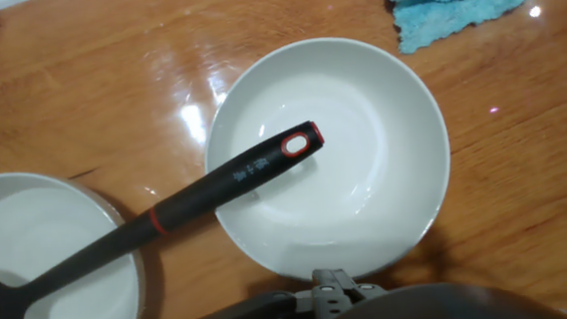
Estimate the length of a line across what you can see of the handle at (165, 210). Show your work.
Physical size ~ 2.1 cm
Edge pixels: (161, 201), (175, 228)
Apparent size = sqrt((175 - 161)**2 + (228 - 201)**2) = 30 px
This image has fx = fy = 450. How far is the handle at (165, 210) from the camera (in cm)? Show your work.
Depth = focal length * physical size / apparent size = 450 * 2.1 / 30 = 31.5 cm
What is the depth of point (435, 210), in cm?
33.7
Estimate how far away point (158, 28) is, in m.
0.420
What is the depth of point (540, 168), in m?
0.421
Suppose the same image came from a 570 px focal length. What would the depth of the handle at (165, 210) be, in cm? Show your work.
Depth = focal length * physical size / apparent size = 570 * 2.1 / 30 = 39.9 cm
